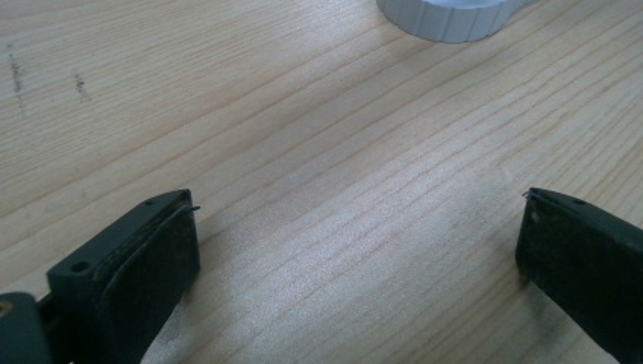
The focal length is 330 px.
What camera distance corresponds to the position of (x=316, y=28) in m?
0.138

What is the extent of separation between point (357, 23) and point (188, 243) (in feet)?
0.369

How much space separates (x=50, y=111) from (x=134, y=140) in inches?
1.44

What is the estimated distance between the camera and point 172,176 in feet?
0.353

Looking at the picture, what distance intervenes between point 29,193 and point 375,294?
114 millimetres

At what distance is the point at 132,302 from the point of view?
0.196 feet

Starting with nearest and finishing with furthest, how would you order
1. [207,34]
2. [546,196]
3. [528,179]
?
[546,196], [528,179], [207,34]

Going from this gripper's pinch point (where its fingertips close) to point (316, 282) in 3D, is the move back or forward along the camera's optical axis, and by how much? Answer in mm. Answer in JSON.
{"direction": "back", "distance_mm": 21}

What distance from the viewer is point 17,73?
0.128 meters

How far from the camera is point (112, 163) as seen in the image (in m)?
0.110

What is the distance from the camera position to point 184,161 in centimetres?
11.0

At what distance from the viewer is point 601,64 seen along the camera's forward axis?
0.128m

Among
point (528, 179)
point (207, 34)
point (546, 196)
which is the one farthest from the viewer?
point (207, 34)

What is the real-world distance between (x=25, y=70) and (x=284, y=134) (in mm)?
109

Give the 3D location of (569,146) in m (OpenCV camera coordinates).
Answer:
(0.084, -0.012, 0.111)

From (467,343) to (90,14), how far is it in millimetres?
191

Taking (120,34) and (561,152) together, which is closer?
(561,152)

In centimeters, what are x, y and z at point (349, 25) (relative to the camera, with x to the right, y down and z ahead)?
(1.2, -6.7, 13.9)

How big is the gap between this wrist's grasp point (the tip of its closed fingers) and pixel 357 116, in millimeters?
32

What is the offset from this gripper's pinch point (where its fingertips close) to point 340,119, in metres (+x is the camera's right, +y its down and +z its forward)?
(-0.003, -0.030, 0.004)

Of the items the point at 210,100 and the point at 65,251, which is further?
the point at 210,100

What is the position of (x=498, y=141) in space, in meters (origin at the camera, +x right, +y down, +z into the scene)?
(0.060, -0.014, 0.112)

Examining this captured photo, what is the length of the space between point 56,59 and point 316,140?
0.368 feet

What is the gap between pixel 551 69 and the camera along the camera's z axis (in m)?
0.127

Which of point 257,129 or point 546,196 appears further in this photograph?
point 257,129

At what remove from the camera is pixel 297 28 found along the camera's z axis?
139 millimetres

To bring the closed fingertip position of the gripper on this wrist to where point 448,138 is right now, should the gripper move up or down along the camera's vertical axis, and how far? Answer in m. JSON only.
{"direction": "up", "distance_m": 0.022}
